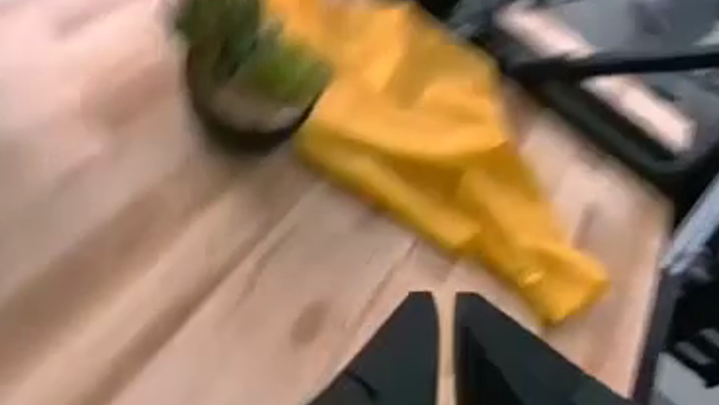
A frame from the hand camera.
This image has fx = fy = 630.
| the spot at pixel column 43, row 122 to the spot at pixel column 546, row 323 straight line (metres) | 0.419 |
| nearest to cam (the spot at pixel column 497, row 98|the spot at pixel column 43, row 122) | spot at pixel column 43, row 122 |
| the spot at pixel column 546, row 323 range from camera (metres) | 0.529 |
| range offset the spot at pixel column 2, row 6 behind the spot at pixel column 288, row 392 (metres) | 0.091 |
| the spot at pixel column 47, row 335 depth value (metres) | 0.378 |
